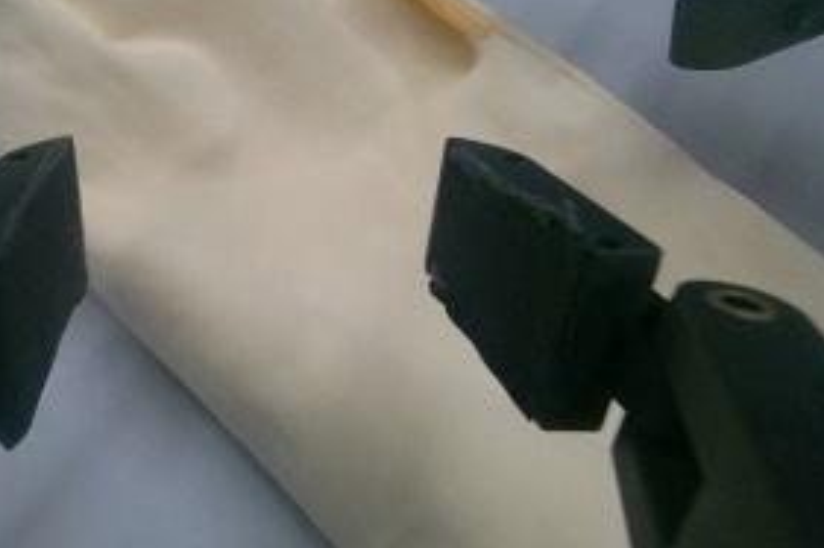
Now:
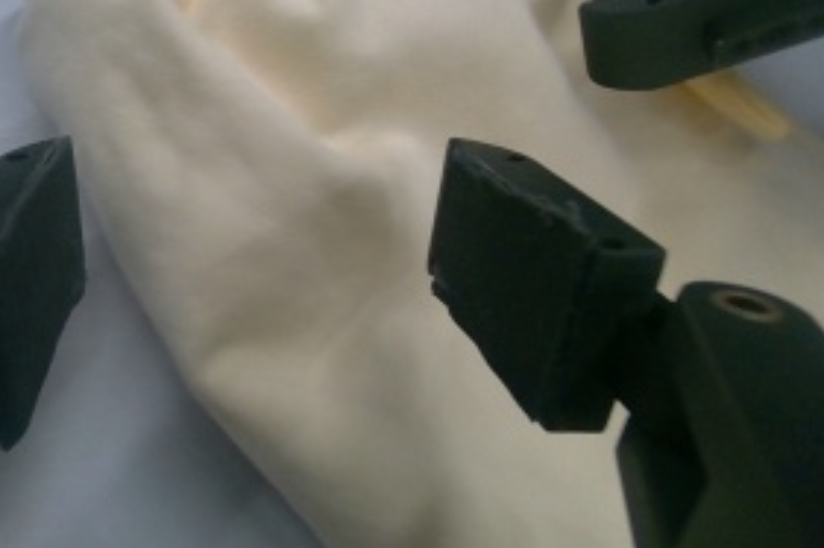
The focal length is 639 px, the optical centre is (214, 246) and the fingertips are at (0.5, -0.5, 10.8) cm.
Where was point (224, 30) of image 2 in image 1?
out of view
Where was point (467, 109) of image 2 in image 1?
[227, 24]
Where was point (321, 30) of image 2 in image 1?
out of view
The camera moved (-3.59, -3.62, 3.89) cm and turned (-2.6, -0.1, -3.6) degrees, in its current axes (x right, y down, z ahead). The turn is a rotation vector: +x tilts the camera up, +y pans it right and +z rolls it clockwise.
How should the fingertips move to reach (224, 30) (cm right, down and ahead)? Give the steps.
In image 1: out of view, so can't triangulate
Depth by eye ≈ 9.4 cm
Right of the camera = (x - centre x) × depth / focal length = (224 - 214) × 9.4 / 639 = 0.1 cm
Down from the camera = (y - centre y) × depth / focal length = (30 - 246) × 9.4 / 639 = -3.2 cm
Offset = (right, down, depth) - fingertips = (0.1, -3.2, 9.4) - (0.5, -0.5, 10.8) = (-0.4, -2.7, -1.4) cm
Between the fingers? no
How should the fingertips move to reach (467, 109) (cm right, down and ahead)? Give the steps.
In image 1: (227, 24)
Lens distortion: small
Corrected for the turn = (227, 24) rotated by (2.6, 0.1, 3.6) degrees = (243, -8)
Shift in x = 243 - 467 = -224 px
Pixels from centre = 243 - 214 = 29 px
Depth = (focal length × move right - pixels from centre × move ahead) / shift = (639 × (-3.59) - 29 × 3.89) / (-224) = (-2294.01 - 112.81) / (-224) = -2406.82 / (-224) = 10.7 cm
Right of the camera = (x - centre x) × depth / focal length = (467 - 214) × 10.7 / 639 = 4.2 cm
Down from the camera = (y - centre y) × depth / focal length = (109 - 246) × 10.7 / 639 = -2.3 cm
Offset = (right, down, depth) - fingertips = (4.2, -2.3, 10.7) - (0.5, -0.5, 10.8) = (3.7, -1.8, -0.1) cm
Between the fingers? maybe
